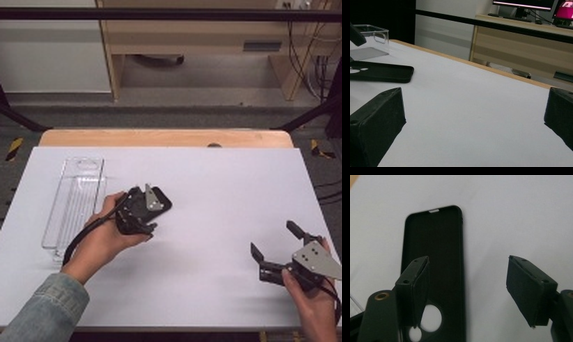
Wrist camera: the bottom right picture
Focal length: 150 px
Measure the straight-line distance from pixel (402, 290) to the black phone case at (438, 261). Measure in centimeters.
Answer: About 11.3 cm.
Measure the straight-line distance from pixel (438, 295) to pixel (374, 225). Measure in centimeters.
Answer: About 15.2 cm.
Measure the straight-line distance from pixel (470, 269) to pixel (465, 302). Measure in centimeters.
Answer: About 3.7 cm.
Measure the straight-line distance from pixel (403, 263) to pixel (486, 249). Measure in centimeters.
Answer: About 10.5 cm.
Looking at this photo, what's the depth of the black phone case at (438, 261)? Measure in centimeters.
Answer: About 18.1 cm.
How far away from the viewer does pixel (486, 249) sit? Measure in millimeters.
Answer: About 171 mm.
